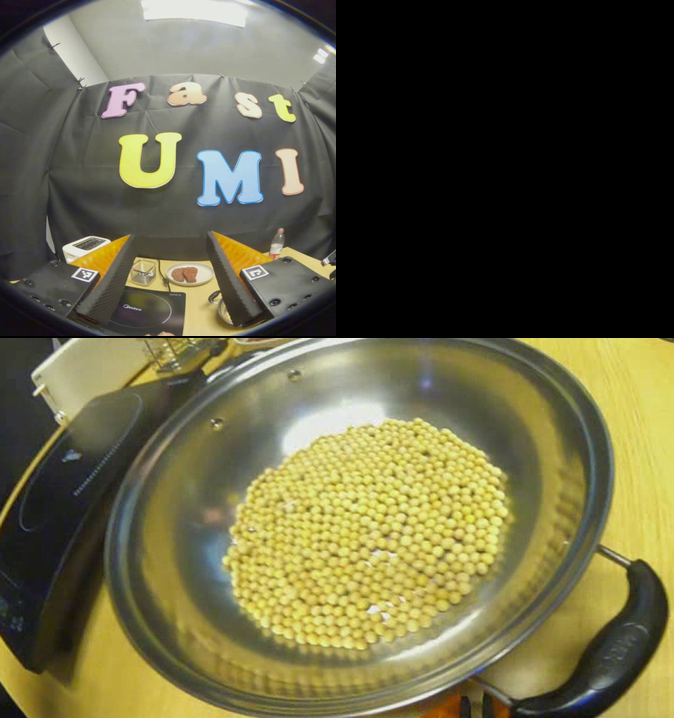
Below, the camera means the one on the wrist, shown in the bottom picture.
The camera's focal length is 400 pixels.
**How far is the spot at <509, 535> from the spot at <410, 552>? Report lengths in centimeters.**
Around 5.1 cm

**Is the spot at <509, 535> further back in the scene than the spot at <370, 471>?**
No

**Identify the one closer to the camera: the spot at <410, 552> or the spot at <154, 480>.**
The spot at <410, 552>

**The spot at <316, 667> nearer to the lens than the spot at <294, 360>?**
Yes

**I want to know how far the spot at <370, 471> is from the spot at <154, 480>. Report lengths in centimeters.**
Around 14.7 cm

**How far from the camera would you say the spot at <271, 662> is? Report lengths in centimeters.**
Around 17.2 cm

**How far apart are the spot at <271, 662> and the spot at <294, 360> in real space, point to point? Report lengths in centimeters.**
Around 22.3 cm

